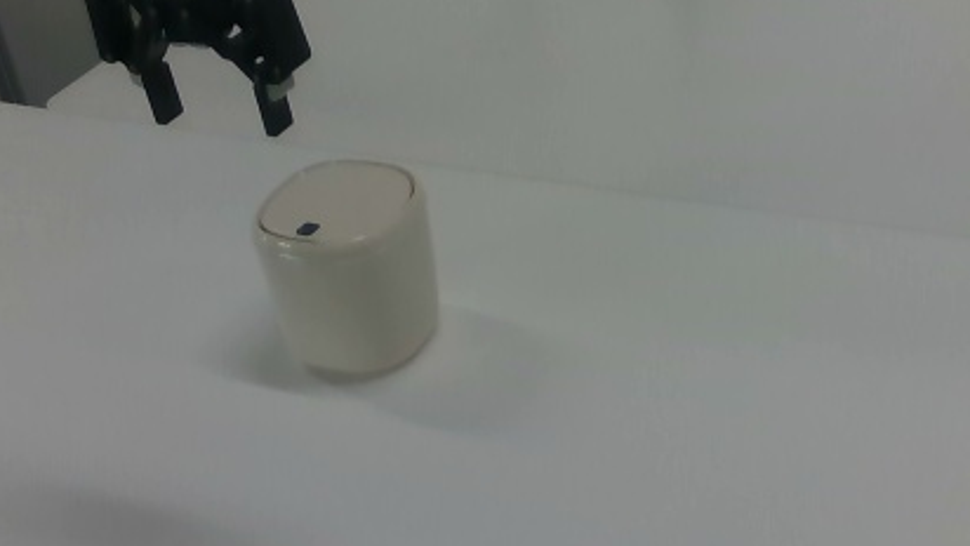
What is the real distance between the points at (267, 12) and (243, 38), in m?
0.04
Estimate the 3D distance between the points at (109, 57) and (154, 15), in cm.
6.8
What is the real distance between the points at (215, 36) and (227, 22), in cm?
1.2
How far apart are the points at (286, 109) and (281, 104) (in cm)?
0.8
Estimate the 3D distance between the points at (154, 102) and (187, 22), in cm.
8.8
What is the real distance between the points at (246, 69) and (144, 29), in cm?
7.4
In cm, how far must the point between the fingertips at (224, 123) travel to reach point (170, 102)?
4.5
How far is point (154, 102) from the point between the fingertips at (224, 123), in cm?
5.0
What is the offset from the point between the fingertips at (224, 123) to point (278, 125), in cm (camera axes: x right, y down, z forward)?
4.0, 0.4, -3.3
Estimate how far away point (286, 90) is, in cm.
89.9
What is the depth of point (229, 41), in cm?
87.5
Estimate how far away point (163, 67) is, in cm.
94.5
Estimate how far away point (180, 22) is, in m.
0.89
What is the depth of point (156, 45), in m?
0.92
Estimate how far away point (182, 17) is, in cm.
87.5
